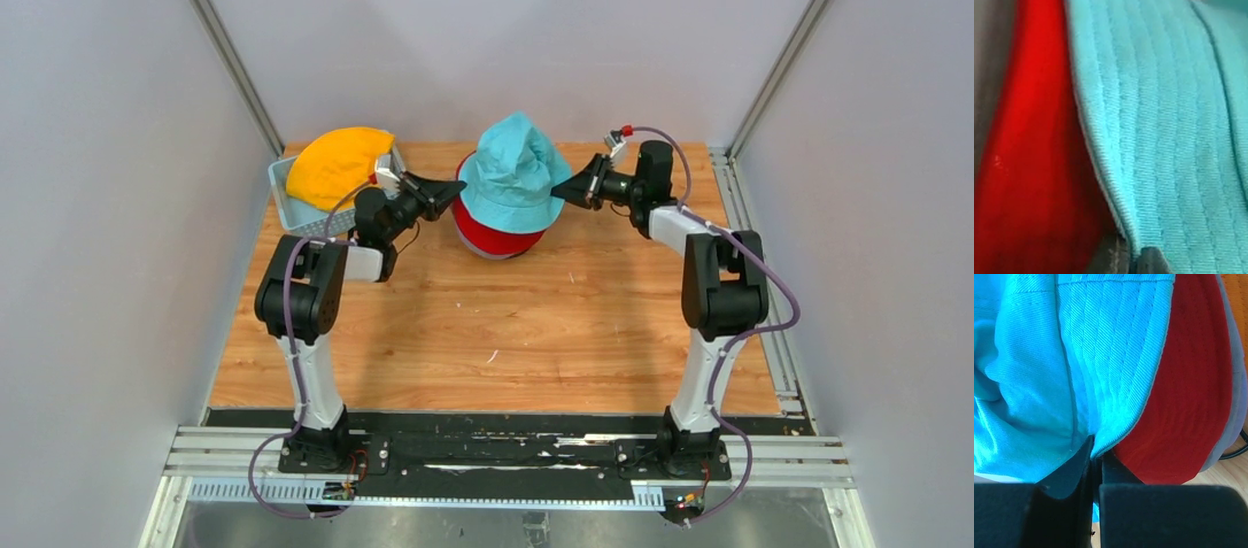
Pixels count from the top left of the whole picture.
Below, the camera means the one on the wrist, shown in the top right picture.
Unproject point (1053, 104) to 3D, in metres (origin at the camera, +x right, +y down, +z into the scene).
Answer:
(-0.013, -0.007, 0.140)

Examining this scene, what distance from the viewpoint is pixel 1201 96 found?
0.538ft

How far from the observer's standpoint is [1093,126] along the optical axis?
0.450ft

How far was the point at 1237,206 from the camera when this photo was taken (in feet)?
0.50

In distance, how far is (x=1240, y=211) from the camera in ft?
0.50

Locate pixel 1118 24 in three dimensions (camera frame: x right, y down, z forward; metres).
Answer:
(0.002, -0.029, 0.156)

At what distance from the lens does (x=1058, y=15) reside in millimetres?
148

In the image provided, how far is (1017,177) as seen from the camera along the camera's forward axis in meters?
0.13

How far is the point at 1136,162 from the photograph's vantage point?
14.4 centimetres

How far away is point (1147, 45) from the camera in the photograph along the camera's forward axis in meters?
0.16

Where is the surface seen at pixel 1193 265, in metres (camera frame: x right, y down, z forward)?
(0.020, 0.031, 0.142)

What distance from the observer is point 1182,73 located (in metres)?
0.16
